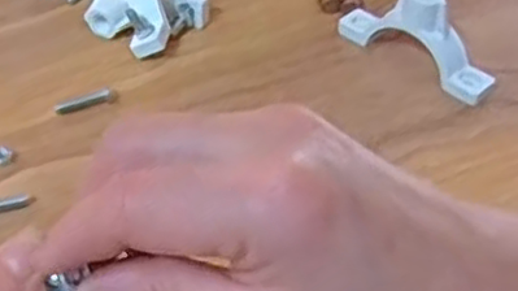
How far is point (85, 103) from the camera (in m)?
0.409
